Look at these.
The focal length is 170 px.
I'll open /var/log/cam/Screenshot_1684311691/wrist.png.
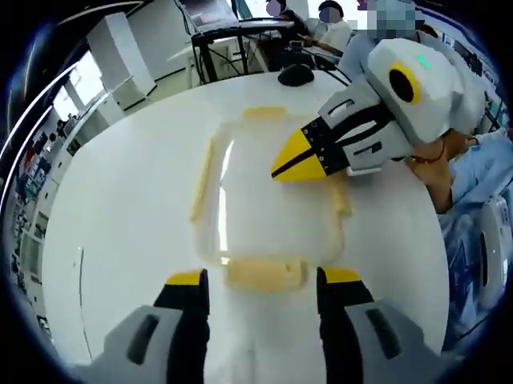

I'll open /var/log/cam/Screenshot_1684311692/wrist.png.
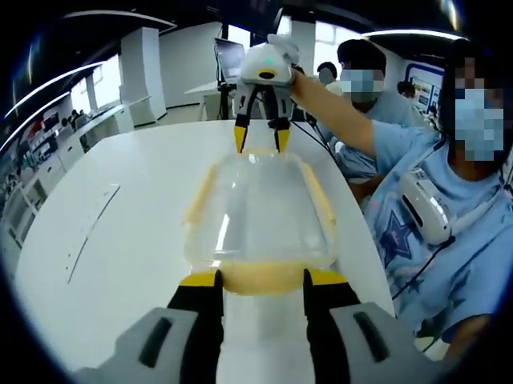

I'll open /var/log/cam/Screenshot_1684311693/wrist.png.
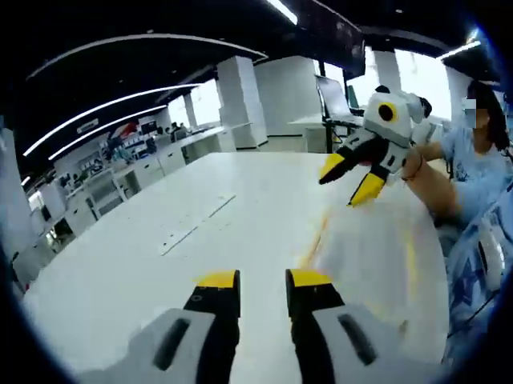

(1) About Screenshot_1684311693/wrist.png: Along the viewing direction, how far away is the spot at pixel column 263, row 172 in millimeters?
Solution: Around 662 millimetres
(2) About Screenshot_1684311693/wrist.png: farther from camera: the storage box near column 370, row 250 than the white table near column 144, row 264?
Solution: No
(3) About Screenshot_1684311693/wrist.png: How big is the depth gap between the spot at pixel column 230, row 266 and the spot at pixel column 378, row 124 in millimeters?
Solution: Around 106 millimetres
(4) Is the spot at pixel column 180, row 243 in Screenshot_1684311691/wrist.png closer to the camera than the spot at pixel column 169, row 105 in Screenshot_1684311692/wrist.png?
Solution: Yes
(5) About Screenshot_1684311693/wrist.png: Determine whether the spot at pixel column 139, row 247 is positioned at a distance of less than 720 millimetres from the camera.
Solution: Yes
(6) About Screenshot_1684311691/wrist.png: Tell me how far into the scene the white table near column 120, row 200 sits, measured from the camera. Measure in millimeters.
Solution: Around 207 millimetres
